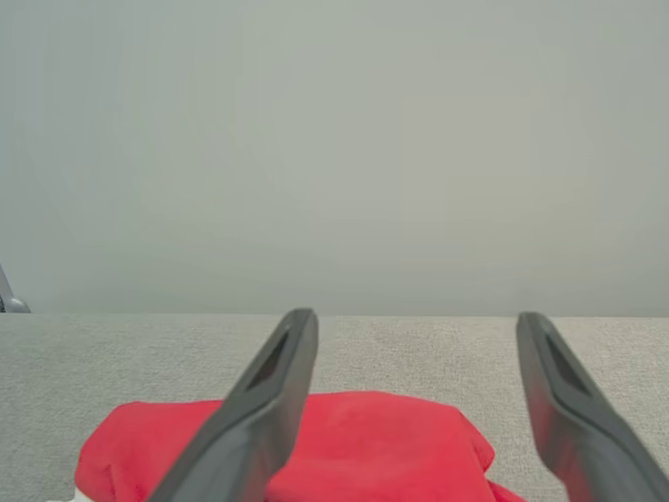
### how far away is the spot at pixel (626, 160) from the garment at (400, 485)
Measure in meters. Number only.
0.520

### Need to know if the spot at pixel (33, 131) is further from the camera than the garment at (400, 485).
Yes.

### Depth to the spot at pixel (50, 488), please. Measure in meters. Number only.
0.299

